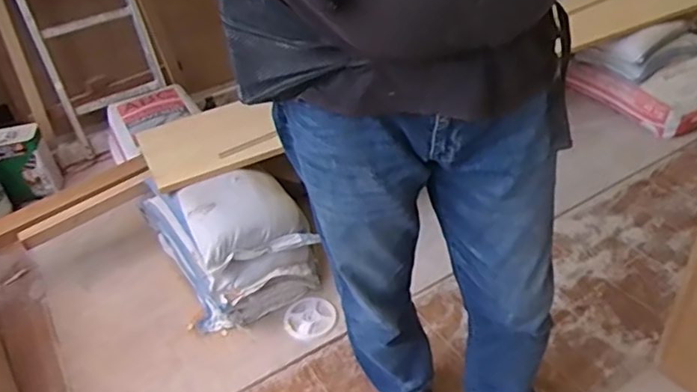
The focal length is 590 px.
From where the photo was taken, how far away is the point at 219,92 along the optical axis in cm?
236.2

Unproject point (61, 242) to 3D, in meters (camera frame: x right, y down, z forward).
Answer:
(-0.860, 0.140, 1.760)

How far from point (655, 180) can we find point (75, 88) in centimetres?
201.3

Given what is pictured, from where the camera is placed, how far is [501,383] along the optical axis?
1055 mm

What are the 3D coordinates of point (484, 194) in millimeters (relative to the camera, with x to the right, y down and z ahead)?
(176, -1, 767)

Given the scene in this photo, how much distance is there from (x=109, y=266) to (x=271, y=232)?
2.004ft

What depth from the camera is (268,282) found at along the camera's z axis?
4.686ft

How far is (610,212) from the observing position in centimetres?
162.9

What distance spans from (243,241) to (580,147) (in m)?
1.119

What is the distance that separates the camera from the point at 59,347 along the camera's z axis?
5.064ft

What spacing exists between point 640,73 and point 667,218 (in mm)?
554

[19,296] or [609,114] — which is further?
[609,114]

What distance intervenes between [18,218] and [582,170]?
163.3cm

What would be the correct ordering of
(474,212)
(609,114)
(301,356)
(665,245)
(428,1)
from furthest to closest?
(609,114), (665,245), (301,356), (474,212), (428,1)

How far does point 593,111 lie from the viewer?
2.080 metres

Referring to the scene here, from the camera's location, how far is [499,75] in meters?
0.599

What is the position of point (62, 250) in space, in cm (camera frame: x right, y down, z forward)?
(-85.9, 16.3, 176.2)

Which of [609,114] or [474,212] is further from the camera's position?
[609,114]

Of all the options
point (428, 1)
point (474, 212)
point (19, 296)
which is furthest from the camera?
point (19, 296)

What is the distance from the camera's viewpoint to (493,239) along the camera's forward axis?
79.5 cm

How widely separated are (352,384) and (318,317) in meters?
0.195

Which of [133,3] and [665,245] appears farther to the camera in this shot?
[133,3]

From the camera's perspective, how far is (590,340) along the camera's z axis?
1.318m
